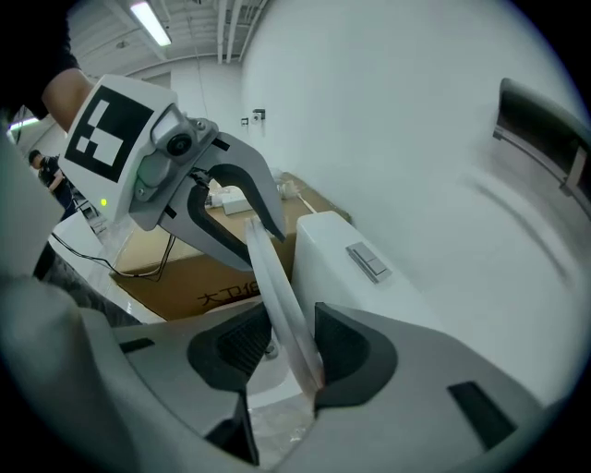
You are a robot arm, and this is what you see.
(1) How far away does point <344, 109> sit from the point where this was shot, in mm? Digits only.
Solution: 377
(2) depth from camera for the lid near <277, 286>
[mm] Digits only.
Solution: 101
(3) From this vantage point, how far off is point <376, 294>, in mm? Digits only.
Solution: 195
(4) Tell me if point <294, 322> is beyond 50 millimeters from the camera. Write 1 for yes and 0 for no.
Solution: 1
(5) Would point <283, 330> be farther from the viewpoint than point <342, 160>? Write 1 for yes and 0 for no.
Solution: 0
